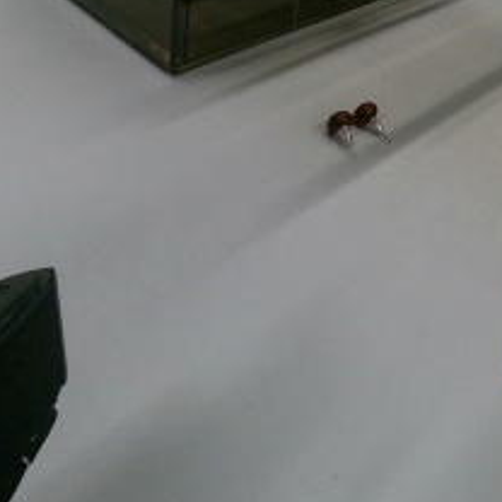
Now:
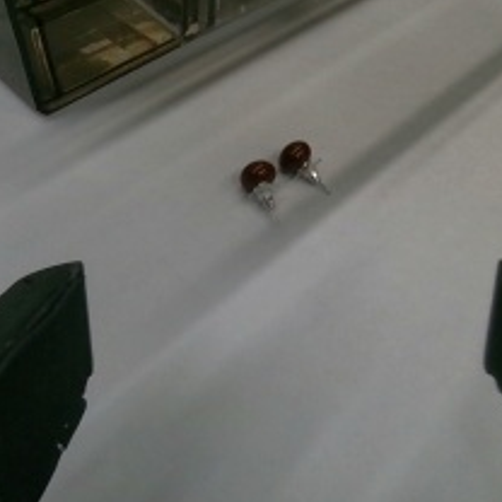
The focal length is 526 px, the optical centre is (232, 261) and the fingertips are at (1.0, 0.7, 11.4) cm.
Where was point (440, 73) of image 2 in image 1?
[464, 74]
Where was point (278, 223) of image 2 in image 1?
[355, 156]
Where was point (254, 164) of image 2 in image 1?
[338, 113]
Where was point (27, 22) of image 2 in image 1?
[181, 0]
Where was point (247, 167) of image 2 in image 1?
[333, 116]
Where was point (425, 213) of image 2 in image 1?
[463, 160]
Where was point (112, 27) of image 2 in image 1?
[231, 18]
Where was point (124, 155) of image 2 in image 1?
[234, 107]
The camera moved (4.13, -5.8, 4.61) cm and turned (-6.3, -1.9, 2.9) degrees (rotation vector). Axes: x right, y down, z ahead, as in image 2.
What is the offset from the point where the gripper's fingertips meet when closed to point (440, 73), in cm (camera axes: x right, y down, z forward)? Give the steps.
In image 1: (464, 74)
Lens distortion: small
Without the rotation = (464, 74) rotated by (6.3, 1.9, -2.9) degrees = (485, -11)
Shift in y = -11 - 73 = -84 px
Pixels from centre = -11 - 261 = -272 px
Depth = (focal length × move down - pixels from centre × move ahead) / shift = (526 × (-5.8) - (-272) × 4.61) / (-84) = (-3050.8 - (-1253.92)) / (-84) = -1796.88 / (-84) = 21.4 cm
Right of the camera = (x - centre x) × depth / focal length = (440 - 232) × 21.4 / 526 = 8.5 cm
Down from the camera = (y - centre y) × depth / focal length = (73 - 261) × 21.4 / 526 = -7.6 cm
Offset = (right, down, depth) - fingertips = (8.5, -7.6, 21.4) - (1.0, 0.7, 11.4) = (7.5, -8.3, 10.0) cm
Between the fingers? no
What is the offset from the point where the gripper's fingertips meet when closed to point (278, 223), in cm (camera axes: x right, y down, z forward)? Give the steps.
In image 1: (355, 156)
Lens distortion: small
Without the rotation = (355, 156) rotated by (6.3, 1.9, -2.9) degrees = (370, 86)
Shift in y = 86 - 223 = -137 px
Pixels from centre = 86 - 261 = -175 px
Depth = (focal length × move down - pixels from centre × move ahead) / shift = (526 × (-5.8) - (-175) × 4.61) / (-137) = (-3050.8 - (-806.75)) / (-137) = -2244.05 / (-137) = 16.4 cm
Right of the camera = (x - centre x) × depth / focal length = (278 - 232) × 16.4 / 526 = 1.4 cm
Down from the camera = (y - centre y) × depth / focal length = (223 - 261) × 16.4 / 526 = -1.2 cm
Offset = (right, down, depth) - fingertips = (1.4, -1.2, 16.4) - (1.0, 0.7, 11.4) = (0.4, -1.9, 5.0) cm
Between the fingers? no
